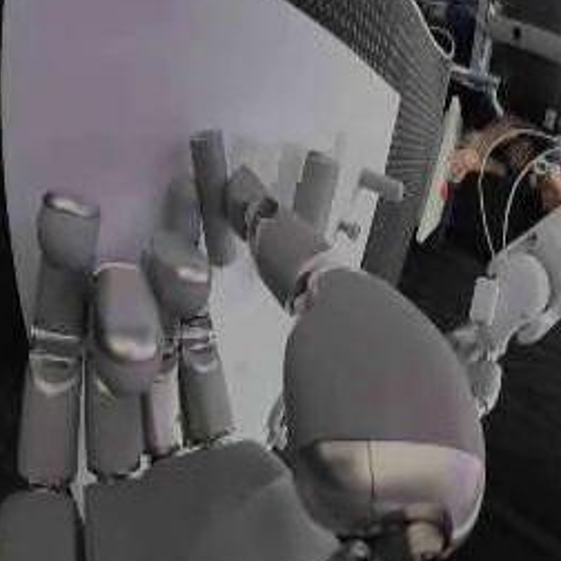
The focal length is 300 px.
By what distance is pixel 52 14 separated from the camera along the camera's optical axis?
6.1 cm

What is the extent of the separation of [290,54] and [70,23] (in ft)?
0.407

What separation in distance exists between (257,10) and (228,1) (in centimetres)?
2.0

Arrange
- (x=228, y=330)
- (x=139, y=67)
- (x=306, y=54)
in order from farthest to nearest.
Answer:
(x=228, y=330)
(x=306, y=54)
(x=139, y=67)

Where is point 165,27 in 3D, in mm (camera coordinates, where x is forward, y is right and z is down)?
(95, -43, -81)

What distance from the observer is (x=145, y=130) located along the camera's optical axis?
106 mm

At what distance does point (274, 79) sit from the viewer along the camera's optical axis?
6.10 inches

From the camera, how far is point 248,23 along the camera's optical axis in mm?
126

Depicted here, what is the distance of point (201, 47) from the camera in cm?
11.2

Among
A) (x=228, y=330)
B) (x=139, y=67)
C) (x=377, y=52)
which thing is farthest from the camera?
(x=377, y=52)

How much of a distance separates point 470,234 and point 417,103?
2.659 m

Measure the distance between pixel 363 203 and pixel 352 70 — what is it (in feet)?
0.447

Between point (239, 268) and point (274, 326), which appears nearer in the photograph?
point (239, 268)

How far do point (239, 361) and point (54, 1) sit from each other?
0.216 meters

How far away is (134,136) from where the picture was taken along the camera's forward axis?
10.3cm

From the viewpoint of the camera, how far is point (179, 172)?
0.416 feet

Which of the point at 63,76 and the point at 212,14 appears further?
the point at 212,14

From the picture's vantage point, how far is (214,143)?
0.117m

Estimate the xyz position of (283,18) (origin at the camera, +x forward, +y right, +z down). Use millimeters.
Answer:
(144, 6, -118)

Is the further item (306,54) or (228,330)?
(228,330)

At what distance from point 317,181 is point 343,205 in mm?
111

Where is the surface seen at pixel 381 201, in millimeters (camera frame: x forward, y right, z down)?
(403, 143, -87)

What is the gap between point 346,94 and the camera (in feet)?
0.732
